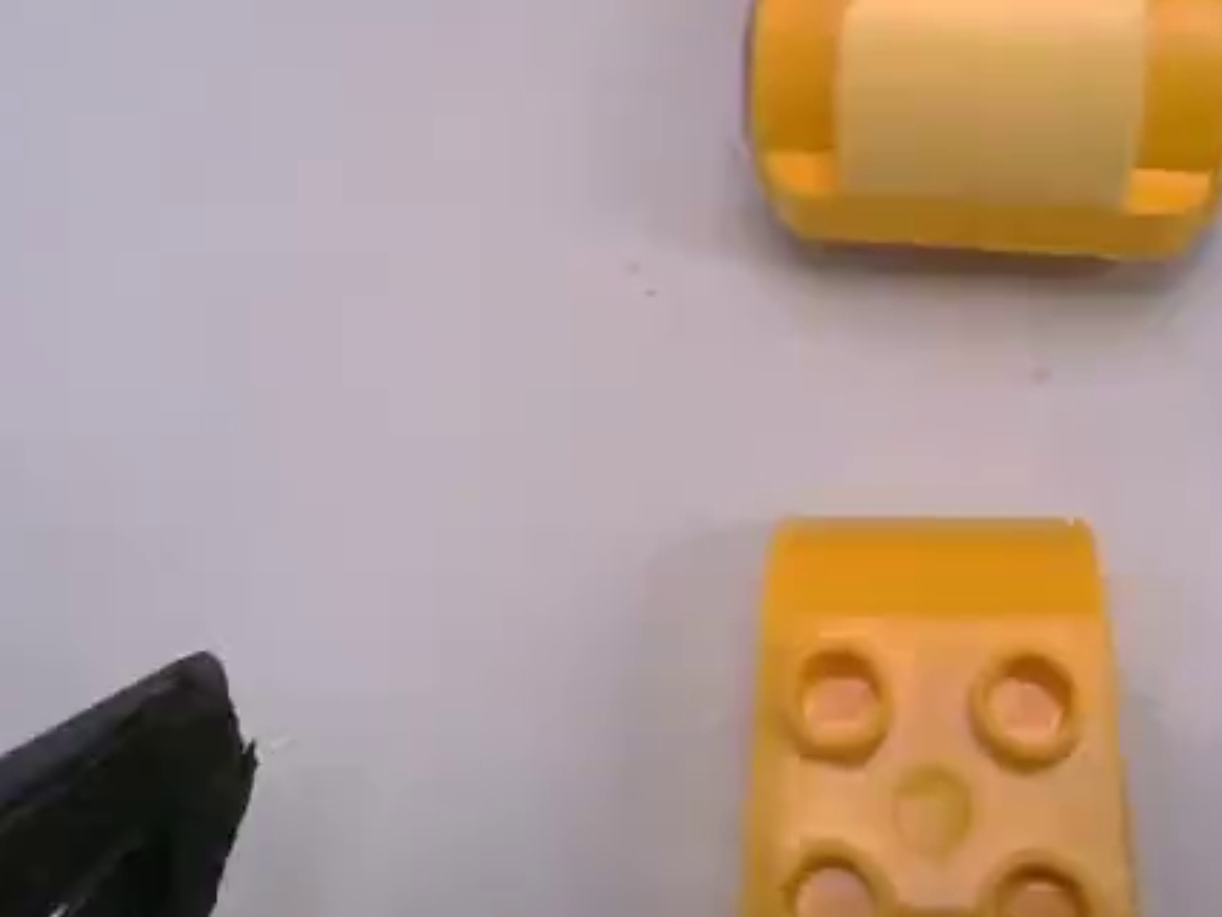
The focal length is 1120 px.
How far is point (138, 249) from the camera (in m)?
0.167
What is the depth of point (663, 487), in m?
0.136
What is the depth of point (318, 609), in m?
0.132
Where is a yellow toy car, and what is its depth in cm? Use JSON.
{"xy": [997, 98], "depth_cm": 12.2}
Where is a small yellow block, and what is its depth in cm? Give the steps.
Location: (932, 747)
Edges: (749, 749), (1117, 749)
Apparent size = 1117 − 749 = 368 px
Real size ≈ 3.2 cm
Distance = focal length × real size / apparent size = 1120 × 3.2 / 368 = 9.7 cm
